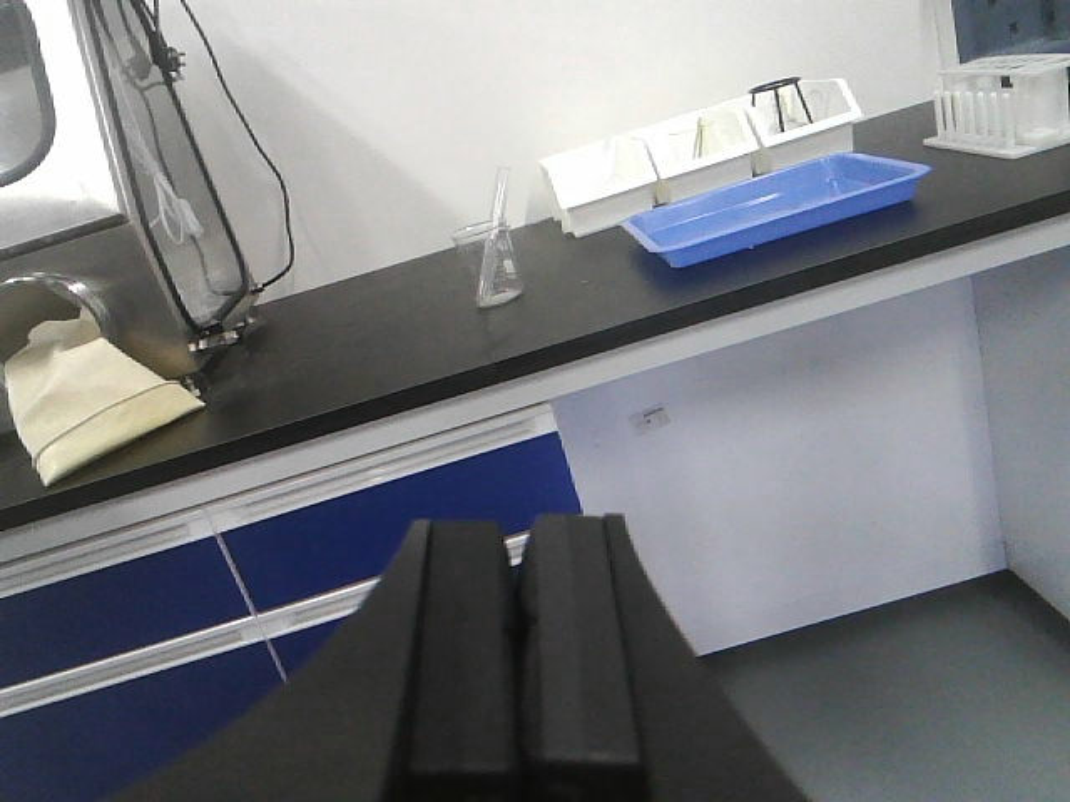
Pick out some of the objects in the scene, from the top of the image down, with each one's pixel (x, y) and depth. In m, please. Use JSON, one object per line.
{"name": "white plastic bin", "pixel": [1015, 106], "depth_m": 0.998}
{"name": "white plastic bin", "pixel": [789, 129], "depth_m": 1.333}
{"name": "white plastic bin", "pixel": [692, 154], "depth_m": 1.333}
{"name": "white plastic bin", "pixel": [597, 186], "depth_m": 1.463}
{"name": "white plastic rack", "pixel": [596, 186], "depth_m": 1.463}
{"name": "blue plastic tray", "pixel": [815, 192], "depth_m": 1.139}
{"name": "metal framed glass panel", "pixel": [188, 231], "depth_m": 1.258}
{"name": "glass beaker", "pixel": [485, 249], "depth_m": 1.041}
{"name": "beige cloth bag", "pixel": [74, 398], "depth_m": 0.942}

